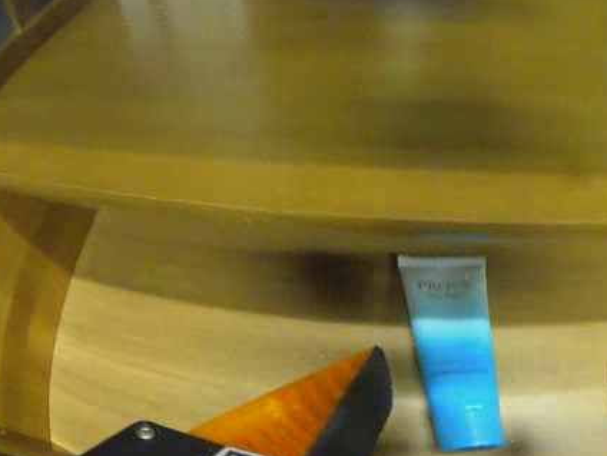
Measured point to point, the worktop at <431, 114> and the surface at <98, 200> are 14 centimeters apart.
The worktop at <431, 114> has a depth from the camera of 17 centimeters.
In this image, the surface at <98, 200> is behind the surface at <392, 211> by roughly 3 centimeters.
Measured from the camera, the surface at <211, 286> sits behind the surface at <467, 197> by 12 centimeters.
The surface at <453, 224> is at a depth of 14 centimeters.
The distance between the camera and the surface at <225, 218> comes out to 16 centimeters.
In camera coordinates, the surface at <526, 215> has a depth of 13 centimeters.
